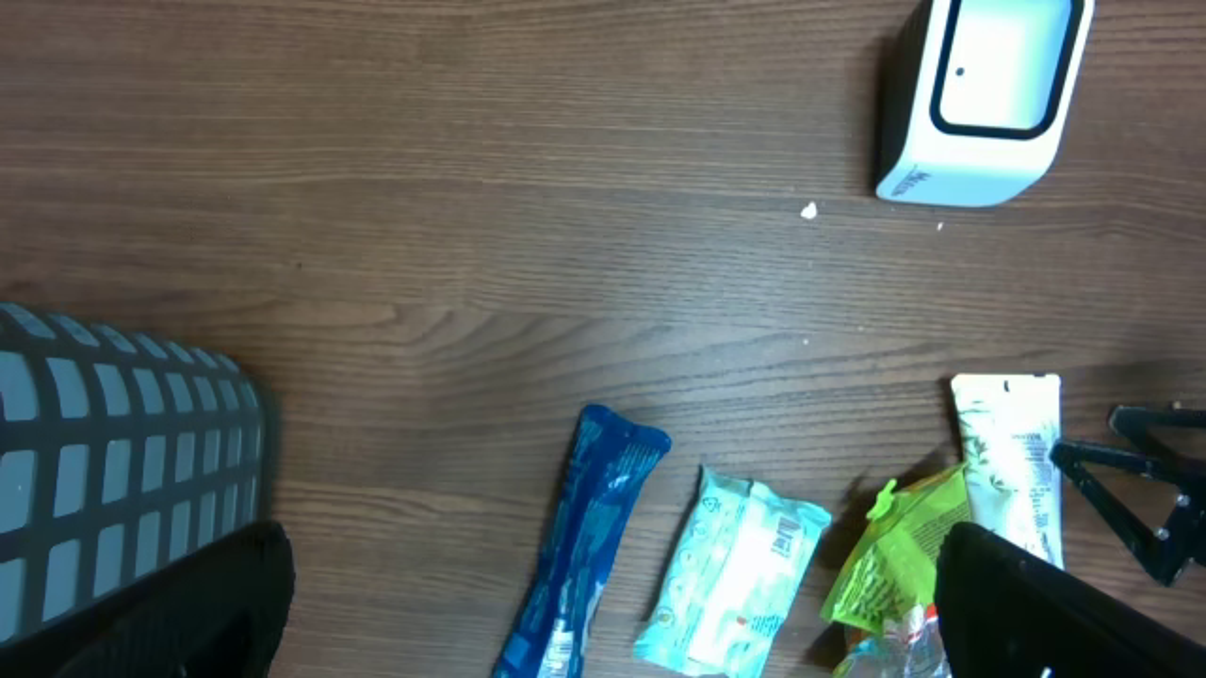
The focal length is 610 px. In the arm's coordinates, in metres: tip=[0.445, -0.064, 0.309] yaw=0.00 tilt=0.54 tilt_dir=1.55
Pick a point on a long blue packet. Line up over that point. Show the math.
Long blue packet: pixel (622, 449)
Spot straight below the gripper: (597, 435)
Gap right in the picture ~ 0.015 m
Gap up in the picture ~ -0.007 m
Picture right, in the arm's axes = (cos(yaw), sin(yaw)) = (cos(0.00), sin(0.00)) = (1.000, 0.000)
Picture up, in the arm's axes = (-sin(yaw), cos(yaw)) = (0.000, 1.000)
Move = gap right * picture right + gap up * picture up = 0.015 * (1.000, 0.000) + (-0.007) * (0.000, 1.000) = (0.015, -0.007) m
Goal = tip + move = (0.445, -0.064) + (0.015, -0.007) = (0.460, -0.071) m
Length of the move = sqrt(0.015**2 + (-0.007)**2) = 0.017 m
Lined up before the move (within 0.02 m)? 0.017 < 0.02, so yes
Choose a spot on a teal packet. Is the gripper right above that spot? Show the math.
Teal packet: pixel (750, 533)
Spot straight below the gripper: (597, 435)
Gap right in the picture ~ 0.094 m
Gap up in the picture ~ -0.058 m
Picture right, in the arm's axes = (cos(yaw), sin(yaw)) = (cos(0.00), sin(0.00)) = (1.000, 0.000)
Picture up, in the arm's axes = (-sin(yaw), cos(yaw)) = (0.000, 1.000)
Move = gap right * picture right + gap up * picture up = 0.094 * (1.000, 0.000) + (-0.058) * (0.000, 1.000) = (0.094, -0.058) m
Goal = tip + move = (0.445, -0.064) + (0.094, -0.058) = (0.539, -0.122) m
Length of the move = sqrt(0.094**2 + (-0.058)**2) = 0.110 m
Lined up (within 0.02 m)? 0.110 >= 0.02, so no
